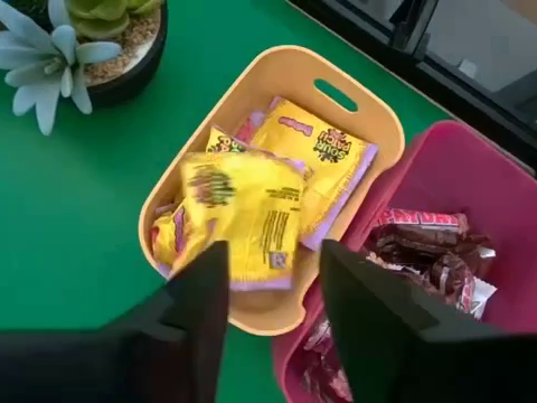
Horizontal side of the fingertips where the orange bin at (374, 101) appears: right
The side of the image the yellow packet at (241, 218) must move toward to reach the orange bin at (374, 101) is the right.
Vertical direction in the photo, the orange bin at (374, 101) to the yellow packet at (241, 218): down.
